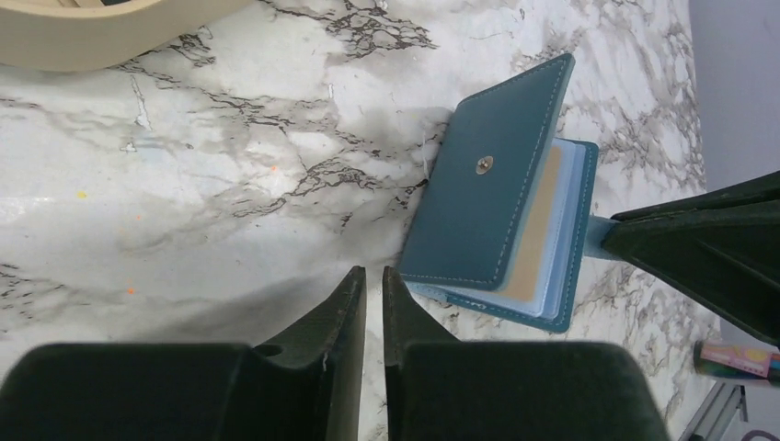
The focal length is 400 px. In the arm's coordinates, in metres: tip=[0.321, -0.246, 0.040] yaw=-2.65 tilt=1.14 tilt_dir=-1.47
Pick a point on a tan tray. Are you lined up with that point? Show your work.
Tan tray: pixel (63, 36)
Going straight down, the gripper lands at: (334, 275)
Offset right in the image ≈ -0.094 m
Offset up in the image ≈ 0.055 m
Image right, in the arm's axes = (cos(yaw), sin(yaw)) = (cos(-2.65), sin(-2.65)) = (-0.882, -0.472)
Image up, in the arm's axes = (-sin(yaw), cos(yaw)) = (0.472, -0.882)
Move = offset right * image right + offset up * image up = -0.094 * (-0.882, -0.472) + 0.055 * (0.472, -0.882) = (0.109, -0.004) m
Goal = tip + move = (0.321, -0.246) + (0.109, -0.004) = (0.430, -0.250) m
Length of the move = sqrt(0.109^2 + (-0.004)^2) = 0.109 m
Lined up (within 0.02 m)? 0.109 >= 0.02, so no
